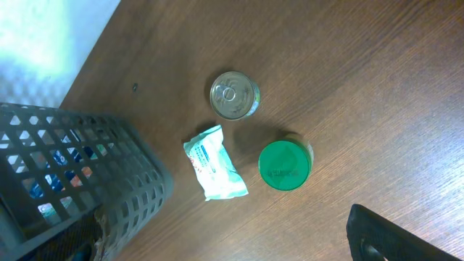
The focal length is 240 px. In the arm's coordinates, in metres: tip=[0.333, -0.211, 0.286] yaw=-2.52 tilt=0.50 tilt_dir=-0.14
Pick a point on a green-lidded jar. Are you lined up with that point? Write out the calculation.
Green-lidded jar: at (286, 160)
Where the gripper would land: (294, 143)
Offset right in the picture ≈ -0.010 m
Offset up in the picture ≈ -0.022 m
Picture right, in the arm's axes = (cos(yaw), sin(yaw)) = (cos(-2.52), sin(-2.52)) = (-0.813, -0.582)
Picture up, in the arm's axes = (-sin(yaw), cos(yaw)) = (0.582, -0.813)
Move = offset right * picture right + offset up * picture up = -0.010 * (-0.813, -0.582) + (-0.022) * (0.582, -0.813) = (-0.005, 0.024) m
Goal = tip + move = (0.333, -0.211) + (-0.005, 0.024) = (0.328, -0.187) m
Distance to move = sqrt((-0.005)^2 + 0.024^2) = 0.025 m
Lined up (within 0.02 m)? 0.025 >= 0.02, so no
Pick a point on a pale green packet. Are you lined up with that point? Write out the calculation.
Pale green packet: at (220, 178)
Where the gripper would land: (294, 143)
Offset right in the picture ≈ -0.121 m
Offset up in the picture ≈ -0.071 m
Picture right, in the arm's axes = (cos(yaw), sin(yaw)) = (cos(-2.52), sin(-2.52)) = (-0.813, -0.582)
Picture up, in the arm's axes = (-sin(yaw), cos(yaw)) = (0.582, -0.813)
Move = offset right * picture right + offset up * picture up = -0.121 * (-0.813, -0.582) + (-0.071) * (0.582, -0.813) = (0.057, 0.128) m
Goal = tip + move = (0.333, -0.211) + (0.057, 0.128) = (0.390, -0.083) m
Distance to move = sqrt(0.057^2 + 0.128^2) = 0.140 m
Lined up (within 0.02 m)? 0.140 >= 0.02, so no
